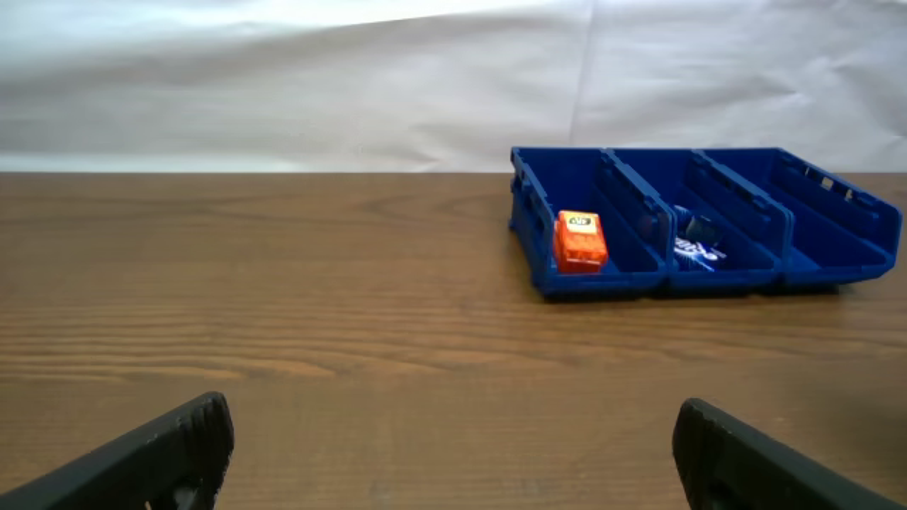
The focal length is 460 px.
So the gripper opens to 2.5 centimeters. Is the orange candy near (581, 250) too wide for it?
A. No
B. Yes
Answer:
B
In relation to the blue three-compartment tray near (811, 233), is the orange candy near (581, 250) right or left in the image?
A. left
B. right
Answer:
A
